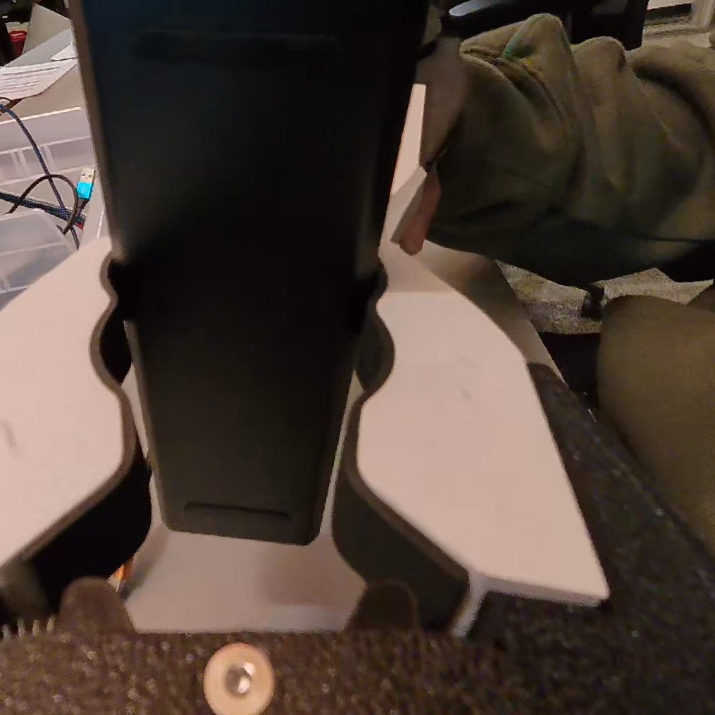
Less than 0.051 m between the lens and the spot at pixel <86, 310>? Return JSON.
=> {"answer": false}
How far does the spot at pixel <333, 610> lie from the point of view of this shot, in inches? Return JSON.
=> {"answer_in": 9.1}
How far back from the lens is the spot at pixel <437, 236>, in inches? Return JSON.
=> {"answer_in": 12.9}
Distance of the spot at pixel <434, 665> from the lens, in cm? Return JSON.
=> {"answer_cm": 5.6}
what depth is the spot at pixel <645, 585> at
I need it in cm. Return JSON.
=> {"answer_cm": 7.1}
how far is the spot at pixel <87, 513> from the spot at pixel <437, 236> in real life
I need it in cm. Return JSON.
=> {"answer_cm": 28.8}
